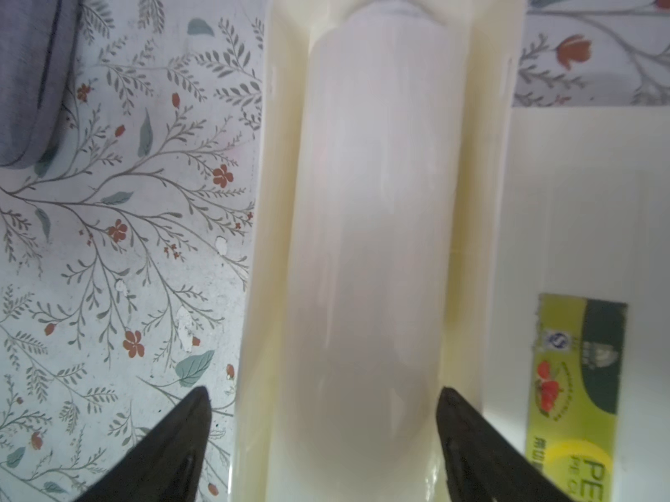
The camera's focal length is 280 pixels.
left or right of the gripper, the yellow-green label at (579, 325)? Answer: right
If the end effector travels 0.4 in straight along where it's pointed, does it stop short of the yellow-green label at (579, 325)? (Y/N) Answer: Y
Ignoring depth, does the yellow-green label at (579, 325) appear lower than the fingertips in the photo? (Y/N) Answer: N
